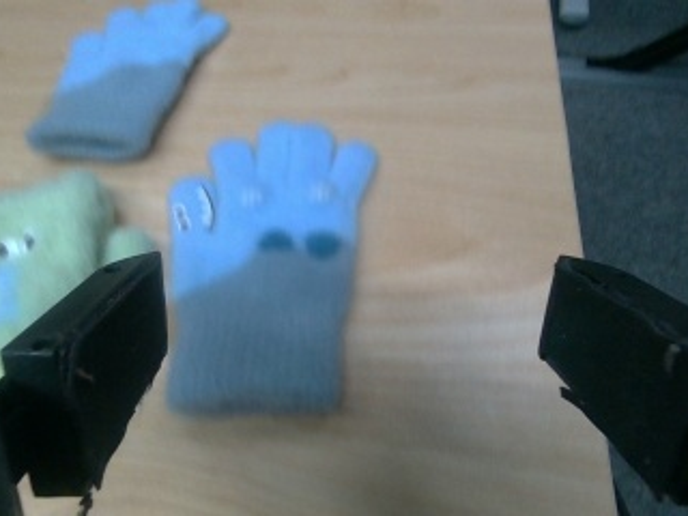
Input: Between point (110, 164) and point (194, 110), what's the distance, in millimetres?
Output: 50 mm
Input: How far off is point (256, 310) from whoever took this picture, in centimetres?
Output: 15.9 cm
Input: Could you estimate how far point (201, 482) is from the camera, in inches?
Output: 5.7 in
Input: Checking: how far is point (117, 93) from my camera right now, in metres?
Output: 0.218 m
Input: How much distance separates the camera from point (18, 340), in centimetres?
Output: 6.1 cm
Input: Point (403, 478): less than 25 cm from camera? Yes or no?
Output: yes
